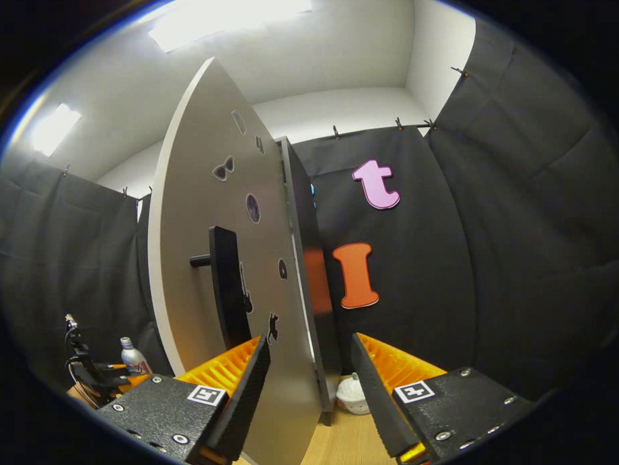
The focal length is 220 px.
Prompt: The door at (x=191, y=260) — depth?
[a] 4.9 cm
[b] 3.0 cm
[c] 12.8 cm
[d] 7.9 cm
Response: c

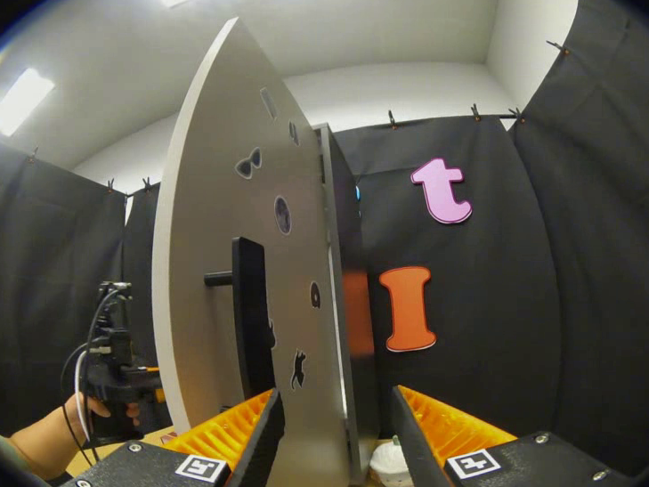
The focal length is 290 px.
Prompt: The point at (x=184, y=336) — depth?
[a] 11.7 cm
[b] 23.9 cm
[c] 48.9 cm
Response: a

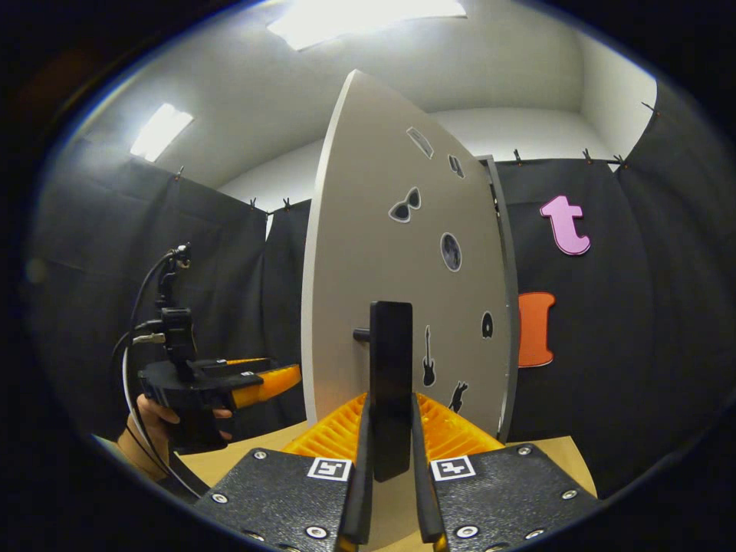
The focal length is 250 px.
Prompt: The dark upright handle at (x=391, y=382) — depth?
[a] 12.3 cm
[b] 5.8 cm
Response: a

